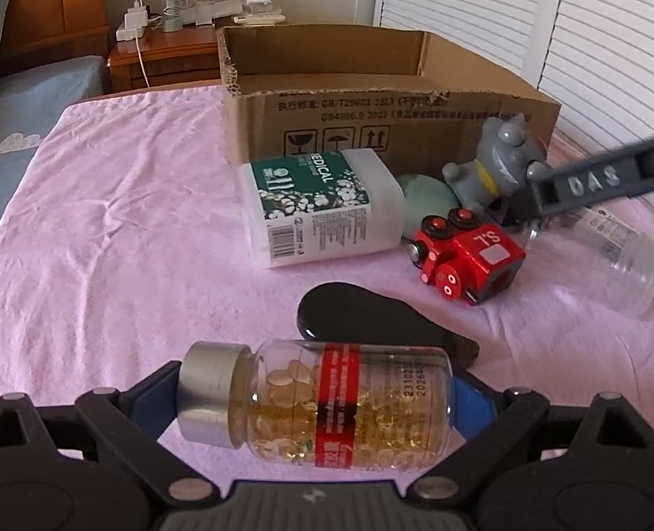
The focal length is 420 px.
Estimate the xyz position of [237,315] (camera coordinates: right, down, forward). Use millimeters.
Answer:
(-44, 25, 203)

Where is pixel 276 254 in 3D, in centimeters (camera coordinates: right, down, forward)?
(-2.6, -0.6, 21.4)

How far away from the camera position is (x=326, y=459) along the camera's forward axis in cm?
11.8

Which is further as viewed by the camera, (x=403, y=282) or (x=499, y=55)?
(x=499, y=55)

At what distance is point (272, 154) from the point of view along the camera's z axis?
0.802ft

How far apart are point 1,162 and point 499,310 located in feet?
2.14

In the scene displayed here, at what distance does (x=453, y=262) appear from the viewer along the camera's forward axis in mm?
208

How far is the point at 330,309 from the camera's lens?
0.20 meters

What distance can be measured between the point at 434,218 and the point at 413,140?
7.3cm

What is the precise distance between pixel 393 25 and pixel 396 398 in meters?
1.31

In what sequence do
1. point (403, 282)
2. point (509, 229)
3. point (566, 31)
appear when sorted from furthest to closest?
point (566, 31) → point (509, 229) → point (403, 282)

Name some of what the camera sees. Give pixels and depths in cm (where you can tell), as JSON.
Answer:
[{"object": "black flat case", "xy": [374, 323], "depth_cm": 19.0}, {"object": "clear plastic cup", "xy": [626, 262]}, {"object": "clear pill bottle", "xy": [318, 402]}, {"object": "red toy train", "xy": [470, 250], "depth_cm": 20.9}, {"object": "open cardboard box", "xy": [374, 116], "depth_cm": 24.6}]

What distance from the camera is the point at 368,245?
8.93 inches

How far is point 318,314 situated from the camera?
0.19 metres

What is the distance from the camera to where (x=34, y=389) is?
156 millimetres

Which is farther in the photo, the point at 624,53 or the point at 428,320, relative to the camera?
the point at 624,53

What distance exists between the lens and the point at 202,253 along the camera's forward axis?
23.4cm

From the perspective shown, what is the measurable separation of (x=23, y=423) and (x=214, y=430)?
2.43 inches
